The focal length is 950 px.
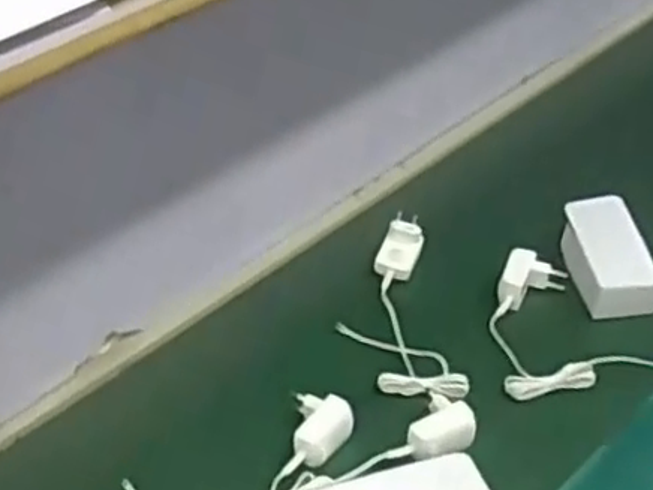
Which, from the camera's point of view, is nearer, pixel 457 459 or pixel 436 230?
pixel 457 459

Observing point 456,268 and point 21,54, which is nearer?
point 21,54

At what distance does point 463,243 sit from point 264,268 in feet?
0.733

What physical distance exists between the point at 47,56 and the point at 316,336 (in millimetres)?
484

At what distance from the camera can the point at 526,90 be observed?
132.9 cm

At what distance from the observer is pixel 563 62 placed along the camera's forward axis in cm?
137.9

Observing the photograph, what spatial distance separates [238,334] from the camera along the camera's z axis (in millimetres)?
975

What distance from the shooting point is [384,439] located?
2.842ft

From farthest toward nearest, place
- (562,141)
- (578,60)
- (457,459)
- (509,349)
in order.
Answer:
1. (578,60)
2. (562,141)
3. (509,349)
4. (457,459)

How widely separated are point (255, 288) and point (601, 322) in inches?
14.32

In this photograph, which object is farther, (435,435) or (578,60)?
(578,60)

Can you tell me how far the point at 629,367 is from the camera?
924mm

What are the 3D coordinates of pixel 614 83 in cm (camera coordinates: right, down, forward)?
(39.8, -22.3, 132.3)

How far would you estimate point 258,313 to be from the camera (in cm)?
99.1

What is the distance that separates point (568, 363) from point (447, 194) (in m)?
0.298

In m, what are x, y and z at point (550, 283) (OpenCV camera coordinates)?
(0.238, 0.042, 1.018)

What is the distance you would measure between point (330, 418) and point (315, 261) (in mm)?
229

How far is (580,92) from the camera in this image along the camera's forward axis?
1.318 m

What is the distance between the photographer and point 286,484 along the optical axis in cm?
82.5

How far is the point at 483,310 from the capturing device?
984 mm

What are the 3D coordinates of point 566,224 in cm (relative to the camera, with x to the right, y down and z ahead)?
(26.2, -2.3, 104.2)

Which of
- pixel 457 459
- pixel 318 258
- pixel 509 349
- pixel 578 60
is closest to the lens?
pixel 457 459

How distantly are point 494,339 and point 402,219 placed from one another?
0.176 metres
